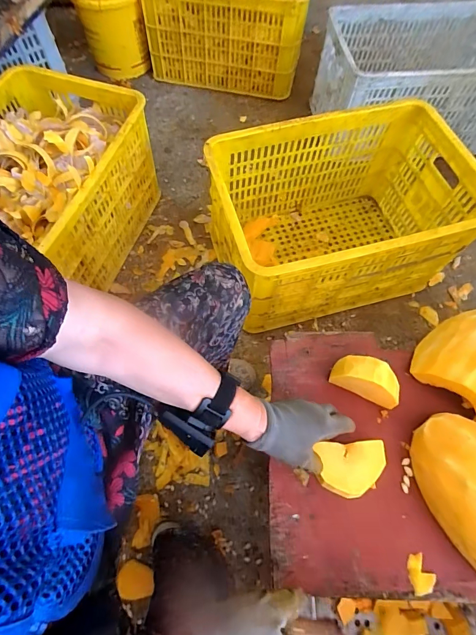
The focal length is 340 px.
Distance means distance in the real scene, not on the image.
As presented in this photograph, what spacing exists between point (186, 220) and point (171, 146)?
263 millimetres

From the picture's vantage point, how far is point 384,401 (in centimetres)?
49.9

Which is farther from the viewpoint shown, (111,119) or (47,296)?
(111,119)

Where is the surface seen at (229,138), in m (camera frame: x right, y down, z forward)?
(-0.020, -0.364, 0.688)

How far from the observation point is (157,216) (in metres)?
0.92

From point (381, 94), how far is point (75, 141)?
2.399 ft

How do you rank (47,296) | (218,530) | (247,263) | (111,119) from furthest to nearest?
1. (111,119)
2. (218,530)
3. (247,263)
4. (47,296)

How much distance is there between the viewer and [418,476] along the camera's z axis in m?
0.46

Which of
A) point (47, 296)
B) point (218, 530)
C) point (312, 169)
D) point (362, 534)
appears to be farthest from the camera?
point (312, 169)

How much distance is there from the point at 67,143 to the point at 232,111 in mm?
581

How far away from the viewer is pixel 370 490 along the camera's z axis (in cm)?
46.5

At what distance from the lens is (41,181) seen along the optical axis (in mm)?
640

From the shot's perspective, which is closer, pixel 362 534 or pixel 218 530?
pixel 362 534

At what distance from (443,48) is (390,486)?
1208 mm

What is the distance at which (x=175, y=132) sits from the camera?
3.326 ft

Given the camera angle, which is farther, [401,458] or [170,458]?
[170,458]

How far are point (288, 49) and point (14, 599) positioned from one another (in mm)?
1218

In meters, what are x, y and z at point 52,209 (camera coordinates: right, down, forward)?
(-0.361, -0.209, 0.641)

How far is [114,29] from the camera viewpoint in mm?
875

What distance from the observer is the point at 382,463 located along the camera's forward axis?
0.46m

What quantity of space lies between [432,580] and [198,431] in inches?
13.03

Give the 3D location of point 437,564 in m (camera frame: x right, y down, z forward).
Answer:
(0.240, 0.298, 0.438)

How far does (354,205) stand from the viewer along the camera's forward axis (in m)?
0.97
